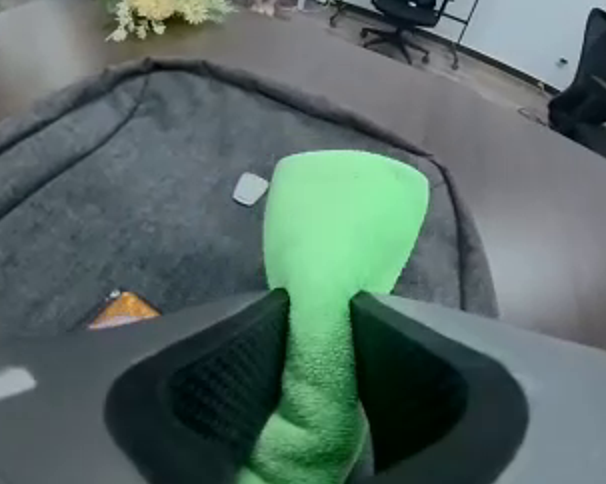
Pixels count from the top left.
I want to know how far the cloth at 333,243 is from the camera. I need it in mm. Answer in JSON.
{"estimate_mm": 105}
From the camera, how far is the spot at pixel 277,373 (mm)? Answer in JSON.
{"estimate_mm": 108}
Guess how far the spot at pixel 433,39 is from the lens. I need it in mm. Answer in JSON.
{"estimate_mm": 2326}
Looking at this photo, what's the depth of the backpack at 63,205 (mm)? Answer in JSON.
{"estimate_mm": 156}
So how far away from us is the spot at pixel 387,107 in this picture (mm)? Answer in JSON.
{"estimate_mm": 331}
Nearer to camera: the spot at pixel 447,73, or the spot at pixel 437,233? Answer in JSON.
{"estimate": "spot at pixel 437,233"}
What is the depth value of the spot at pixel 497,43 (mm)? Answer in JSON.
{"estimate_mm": 2132}
